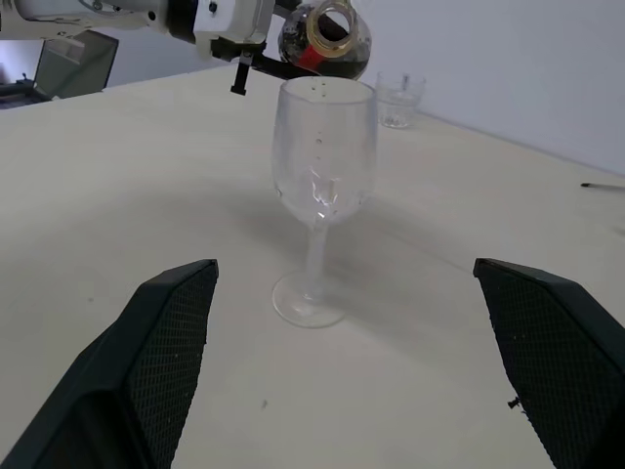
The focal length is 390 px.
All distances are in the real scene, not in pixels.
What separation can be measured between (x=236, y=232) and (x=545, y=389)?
1.102 ft

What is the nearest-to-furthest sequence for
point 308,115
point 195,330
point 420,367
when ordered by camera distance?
point 195,330 → point 308,115 → point 420,367

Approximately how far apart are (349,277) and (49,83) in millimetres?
1049

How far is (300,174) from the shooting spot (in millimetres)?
238

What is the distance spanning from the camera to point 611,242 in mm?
420

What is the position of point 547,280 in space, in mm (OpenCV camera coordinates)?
(49, 9, 78)

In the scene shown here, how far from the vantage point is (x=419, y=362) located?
0.906ft

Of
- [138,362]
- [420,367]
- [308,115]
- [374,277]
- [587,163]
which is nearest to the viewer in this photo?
[138,362]

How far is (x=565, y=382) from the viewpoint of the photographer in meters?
0.068

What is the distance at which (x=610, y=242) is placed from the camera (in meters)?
0.420

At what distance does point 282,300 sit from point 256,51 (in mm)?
191

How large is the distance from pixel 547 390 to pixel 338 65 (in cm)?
25.4

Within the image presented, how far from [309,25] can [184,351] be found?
249 mm

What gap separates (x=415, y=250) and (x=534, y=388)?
31.3 cm

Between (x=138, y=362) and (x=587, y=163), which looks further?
(x=587, y=163)

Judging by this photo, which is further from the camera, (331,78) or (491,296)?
(331,78)

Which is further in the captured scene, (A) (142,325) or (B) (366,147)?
(B) (366,147)

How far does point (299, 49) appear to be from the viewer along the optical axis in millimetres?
273

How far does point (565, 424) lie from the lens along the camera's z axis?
6.8 centimetres

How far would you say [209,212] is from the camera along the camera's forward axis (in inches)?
16.21

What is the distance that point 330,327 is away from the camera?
0.972 ft

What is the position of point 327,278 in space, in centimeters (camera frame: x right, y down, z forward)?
(1.9, 3.8, 34.1)

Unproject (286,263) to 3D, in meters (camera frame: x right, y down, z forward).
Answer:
(-0.018, 0.025, 0.354)
